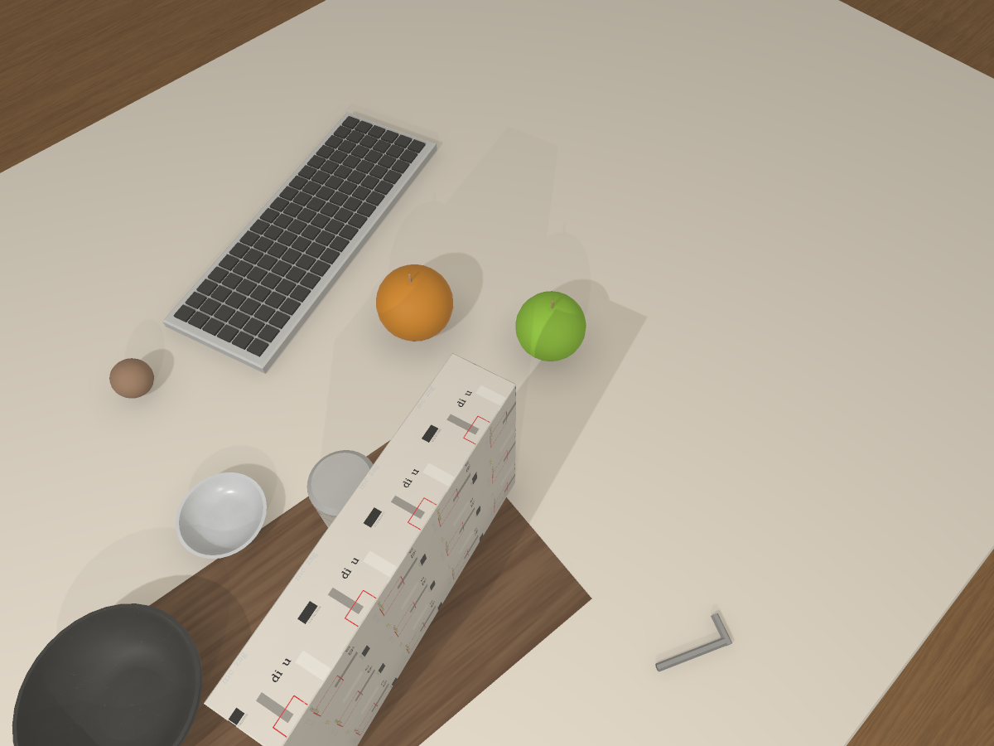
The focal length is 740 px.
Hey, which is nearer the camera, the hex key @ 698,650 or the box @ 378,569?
the box
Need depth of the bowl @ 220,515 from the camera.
68.0 centimetres
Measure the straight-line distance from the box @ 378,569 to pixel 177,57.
193.4 centimetres
